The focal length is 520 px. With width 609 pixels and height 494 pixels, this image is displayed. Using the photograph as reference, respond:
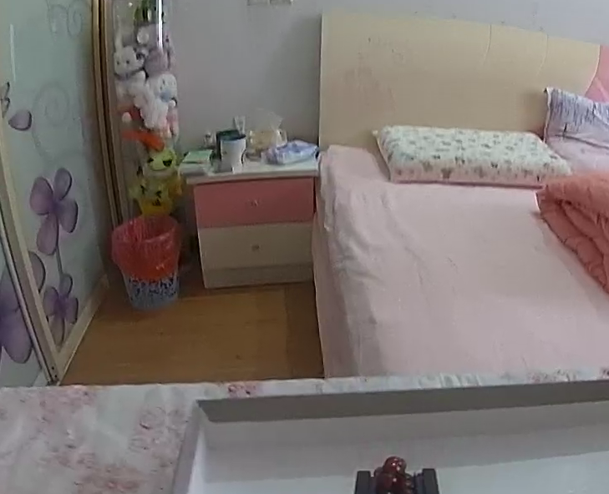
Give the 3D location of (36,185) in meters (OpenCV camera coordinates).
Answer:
(-0.840, -0.231, 1.451)

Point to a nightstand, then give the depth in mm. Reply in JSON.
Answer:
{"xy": [252, 219], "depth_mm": 1862}

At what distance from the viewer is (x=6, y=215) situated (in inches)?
49.84

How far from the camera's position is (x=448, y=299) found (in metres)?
0.994

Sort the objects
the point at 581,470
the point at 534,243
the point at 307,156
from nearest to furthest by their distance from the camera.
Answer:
1. the point at 581,470
2. the point at 534,243
3. the point at 307,156

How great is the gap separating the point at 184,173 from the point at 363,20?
88.7cm

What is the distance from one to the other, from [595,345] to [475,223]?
1.903 feet

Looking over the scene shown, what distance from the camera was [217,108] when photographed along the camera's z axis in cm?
205.2

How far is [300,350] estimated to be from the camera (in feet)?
5.184

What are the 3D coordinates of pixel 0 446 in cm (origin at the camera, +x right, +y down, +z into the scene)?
(-19.5, 10.8, 26.2)

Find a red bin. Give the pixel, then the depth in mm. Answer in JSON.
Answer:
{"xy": [145, 260], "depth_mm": 1772}

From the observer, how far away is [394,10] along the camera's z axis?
190.7cm

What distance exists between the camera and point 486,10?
1.893m

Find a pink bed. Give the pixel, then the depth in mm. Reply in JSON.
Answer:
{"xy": [524, 269], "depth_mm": 1113}

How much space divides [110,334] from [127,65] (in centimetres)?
97.6

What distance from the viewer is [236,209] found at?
184.6 centimetres

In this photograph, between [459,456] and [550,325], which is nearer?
[459,456]

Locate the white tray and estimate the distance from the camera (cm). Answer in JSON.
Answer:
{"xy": [465, 406], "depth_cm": 24.8}

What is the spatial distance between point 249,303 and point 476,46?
1.348 meters

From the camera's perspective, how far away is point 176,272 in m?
1.888
